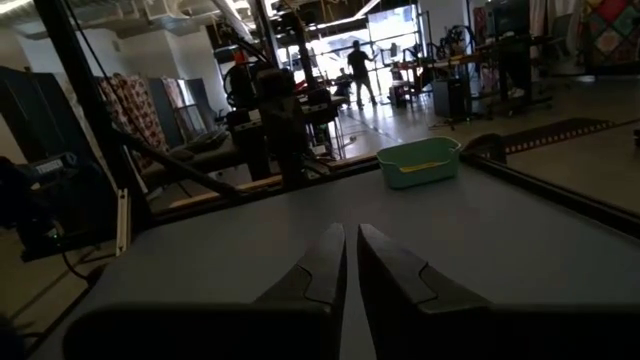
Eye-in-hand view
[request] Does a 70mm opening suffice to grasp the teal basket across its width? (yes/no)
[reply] No
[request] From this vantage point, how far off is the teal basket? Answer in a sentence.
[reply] The teal basket sits about 622mm away.
